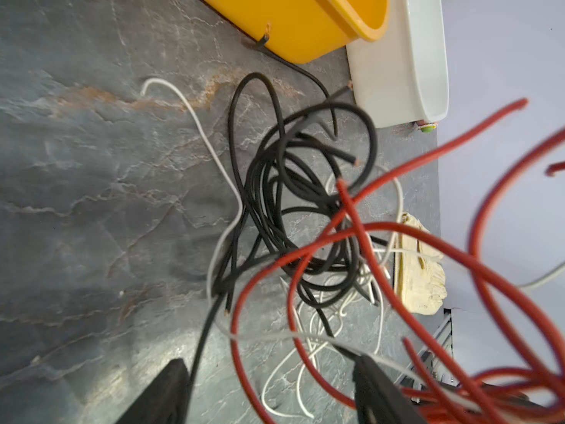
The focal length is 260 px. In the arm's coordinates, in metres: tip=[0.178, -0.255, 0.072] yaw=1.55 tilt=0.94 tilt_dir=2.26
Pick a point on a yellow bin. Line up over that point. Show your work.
Yellow bin: at (311, 27)
Where the gripper would land: (180, 338)
Offset right in the image ≈ 0.053 m
Offset up in the image ≈ 0.166 m
Image right, in the arm's axes = (cos(yaw), sin(yaw)) = (cos(1.55), sin(1.55)) = (0.021, 1.000)
Image up, in the arm's axes = (-sin(yaw), cos(yaw)) = (-1.000, 0.021)
Move = offset right × image right + offset up × image up = 0.053 × (0.021, 1.000) + 0.166 × (-1.000, 0.021) = (-0.165, 0.056) m
Target = tip + move = (0.178, -0.255) + (-0.165, 0.056) = (0.013, -0.199) m
Distance to move = √((-0.165)² + 0.056²) = 0.174 m
Lined up to begin with (within 0.02 m)? 0.174 ≥ 0.02, so no
